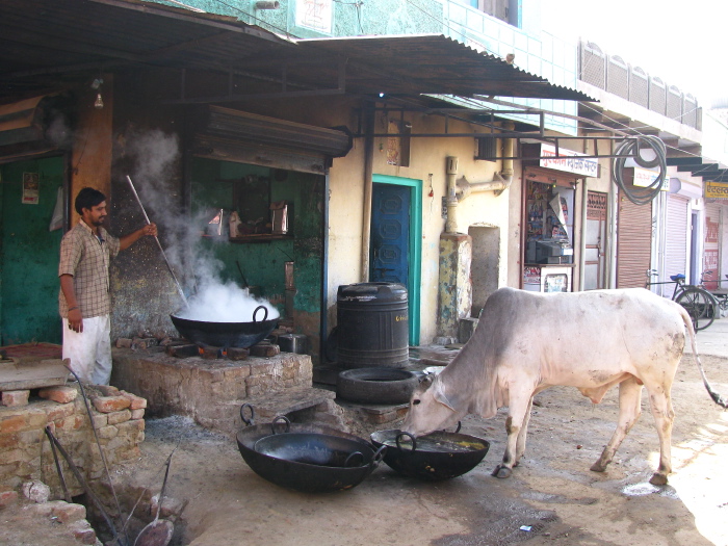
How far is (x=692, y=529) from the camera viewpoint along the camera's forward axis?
13.4ft

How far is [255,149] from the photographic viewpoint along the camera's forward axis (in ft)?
22.9

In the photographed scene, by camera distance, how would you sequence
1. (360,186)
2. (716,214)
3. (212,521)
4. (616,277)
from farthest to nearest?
(716,214)
(616,277)
(360,186)
(212,521)

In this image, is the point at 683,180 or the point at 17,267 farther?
the point at 683,180

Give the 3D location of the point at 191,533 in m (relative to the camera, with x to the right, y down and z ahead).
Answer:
(-1.04, 1.57, 4.00)

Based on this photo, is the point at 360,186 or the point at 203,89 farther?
the point at 360,186

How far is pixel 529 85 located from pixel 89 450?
16.5 feet

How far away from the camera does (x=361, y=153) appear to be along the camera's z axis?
864 centimetres

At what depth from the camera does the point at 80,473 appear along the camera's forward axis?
15.0 ft

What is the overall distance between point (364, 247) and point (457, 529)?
5.11 m

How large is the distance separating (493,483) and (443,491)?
0.45 meters

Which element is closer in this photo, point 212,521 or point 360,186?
point 212,521

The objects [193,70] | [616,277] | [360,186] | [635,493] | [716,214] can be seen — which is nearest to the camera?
[635,493]

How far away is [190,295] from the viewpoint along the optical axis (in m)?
6.48

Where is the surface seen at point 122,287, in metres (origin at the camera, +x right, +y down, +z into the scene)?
(-2.17, 0.13, 5.95)

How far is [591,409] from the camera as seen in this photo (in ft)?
23.9

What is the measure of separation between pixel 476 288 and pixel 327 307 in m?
4.52

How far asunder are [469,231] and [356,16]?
16.2 ft

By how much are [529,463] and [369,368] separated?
6.50 feet

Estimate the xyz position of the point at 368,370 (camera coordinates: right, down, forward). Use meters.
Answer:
(0.05, 0.99, 6.73)

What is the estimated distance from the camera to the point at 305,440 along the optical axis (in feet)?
15.2

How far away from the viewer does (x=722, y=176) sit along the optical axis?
2048 centimetres

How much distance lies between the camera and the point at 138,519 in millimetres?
4316
